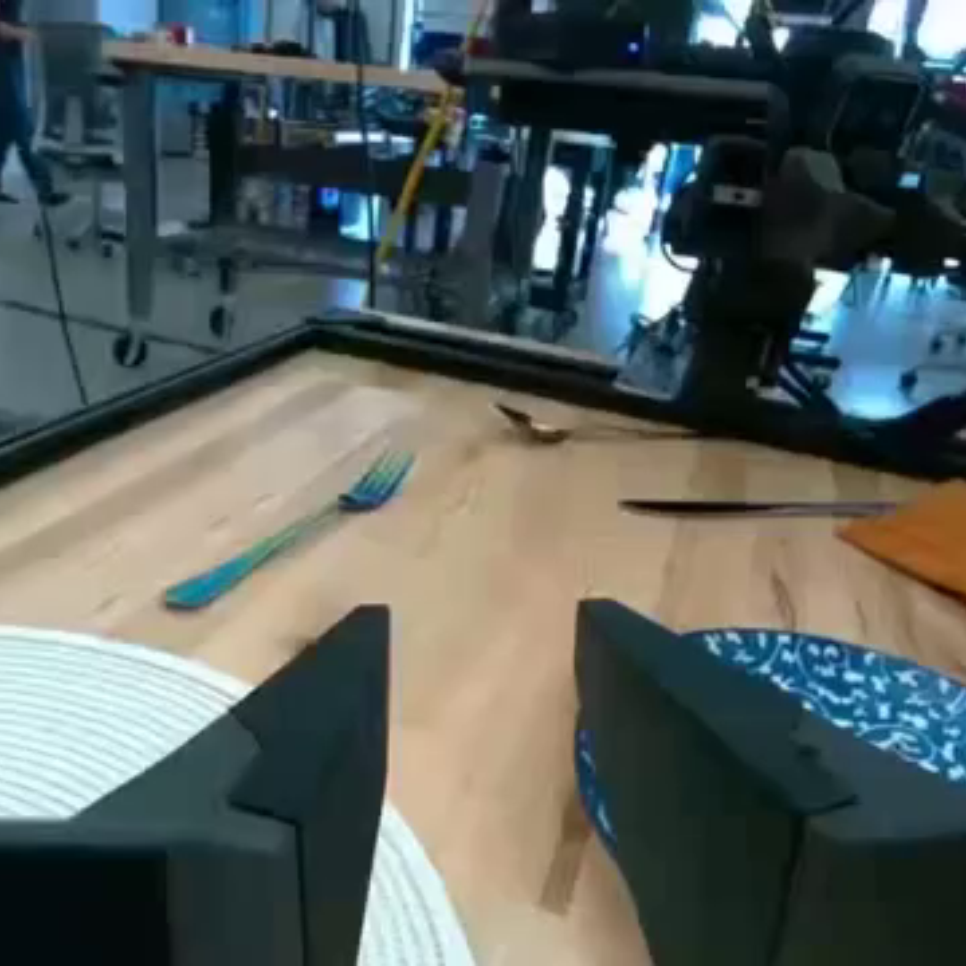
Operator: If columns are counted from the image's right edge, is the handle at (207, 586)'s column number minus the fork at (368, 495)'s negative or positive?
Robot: positive
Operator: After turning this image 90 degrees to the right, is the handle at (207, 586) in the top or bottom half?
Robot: top
